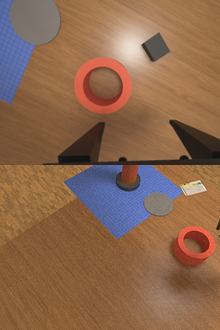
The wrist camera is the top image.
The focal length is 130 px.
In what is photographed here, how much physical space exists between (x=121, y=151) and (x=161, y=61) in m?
0.239

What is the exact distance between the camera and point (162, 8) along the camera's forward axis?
0.258 meters

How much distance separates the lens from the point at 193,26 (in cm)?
25.7

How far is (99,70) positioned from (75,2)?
14.5 cm

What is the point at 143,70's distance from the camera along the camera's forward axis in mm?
281

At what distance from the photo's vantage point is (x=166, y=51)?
23.8 centimetres

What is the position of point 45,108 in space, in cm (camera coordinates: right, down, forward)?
(-15.1, 6.1, 31.8)

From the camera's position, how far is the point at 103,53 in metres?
0.284

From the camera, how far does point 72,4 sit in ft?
0.900

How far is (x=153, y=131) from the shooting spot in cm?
30.2

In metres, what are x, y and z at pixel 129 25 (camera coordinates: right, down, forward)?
(0.042, -0.117, 0.269)

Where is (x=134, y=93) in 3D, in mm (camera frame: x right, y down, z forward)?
(57, 26, 291)

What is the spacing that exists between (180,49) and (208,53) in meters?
0.061

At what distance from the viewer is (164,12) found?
25.9cm

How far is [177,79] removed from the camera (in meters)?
0.277
